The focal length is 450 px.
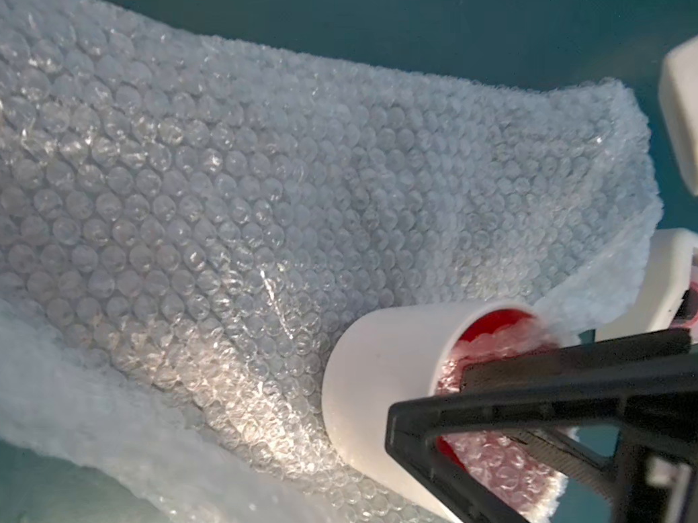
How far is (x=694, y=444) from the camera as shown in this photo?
0.09 m

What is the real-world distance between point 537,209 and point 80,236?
238 mm

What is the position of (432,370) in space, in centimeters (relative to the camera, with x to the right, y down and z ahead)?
(2.9, 3.7, 15.7)

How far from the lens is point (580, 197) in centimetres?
28.1

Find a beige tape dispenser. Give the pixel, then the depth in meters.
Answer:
(680, 294), 0.293 meters

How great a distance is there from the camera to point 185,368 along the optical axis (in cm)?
18.2

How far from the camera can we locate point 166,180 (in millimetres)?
180

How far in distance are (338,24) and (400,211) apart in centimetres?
8.7

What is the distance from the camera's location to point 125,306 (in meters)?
0.17

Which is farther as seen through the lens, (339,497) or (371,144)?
(371,144)

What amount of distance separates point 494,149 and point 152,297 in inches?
7.89

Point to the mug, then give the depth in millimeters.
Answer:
(379, 385), 175 millimeters

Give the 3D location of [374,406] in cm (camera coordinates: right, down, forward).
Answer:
(1.0, 5.5, 17.6)

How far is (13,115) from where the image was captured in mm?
154

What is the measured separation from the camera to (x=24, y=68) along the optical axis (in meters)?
0.16

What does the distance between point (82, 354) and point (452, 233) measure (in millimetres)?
187

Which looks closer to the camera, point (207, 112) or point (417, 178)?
point (207, 112)

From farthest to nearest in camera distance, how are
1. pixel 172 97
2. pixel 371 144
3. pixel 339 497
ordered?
pixel 371 144, pixel 339 497, pixel 172 97

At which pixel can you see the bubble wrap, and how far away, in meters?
(121, 197), 0.171 meters

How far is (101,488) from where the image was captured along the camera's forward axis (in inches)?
6.62
